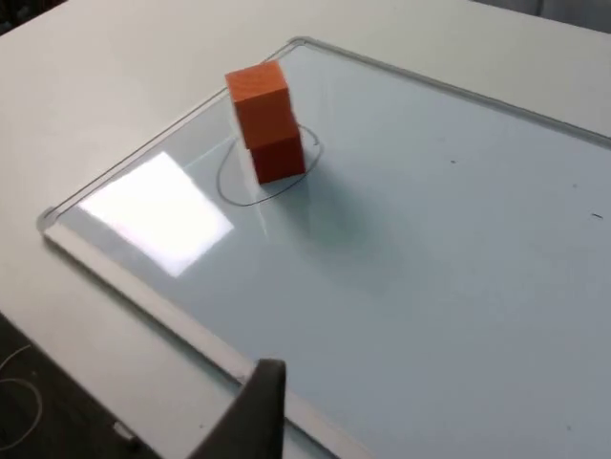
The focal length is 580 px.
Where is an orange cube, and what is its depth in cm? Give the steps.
Position in the image: (259, 96)
Edge pixels: (252, 67), (283, 179)
Apparent size = √((283 − 252)² + (179 − 67)²) = 116 px
Actual size ≈ 10.8 cm
Distance = focal length × actual size / apparent size = 580 × 10.8 / 116 = 54.0 cm
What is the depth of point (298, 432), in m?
0.392
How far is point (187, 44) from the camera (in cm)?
79.3
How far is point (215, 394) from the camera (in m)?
0.420
